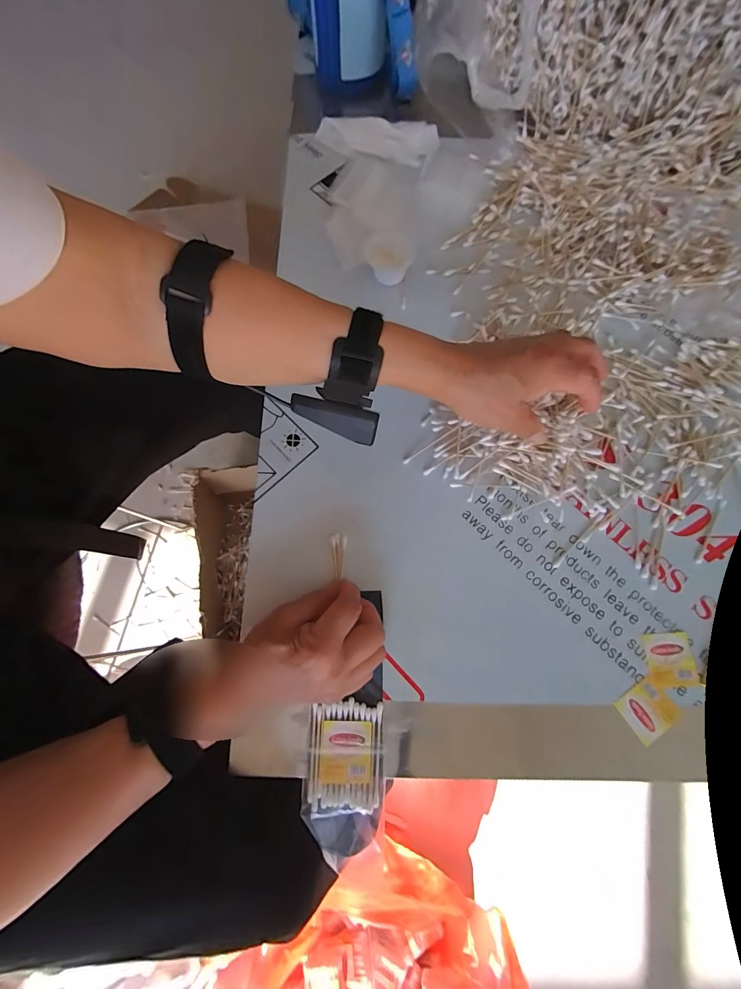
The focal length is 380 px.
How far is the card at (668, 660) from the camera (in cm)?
33.5
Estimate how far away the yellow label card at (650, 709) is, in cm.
32.4
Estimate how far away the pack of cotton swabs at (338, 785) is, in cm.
30.5
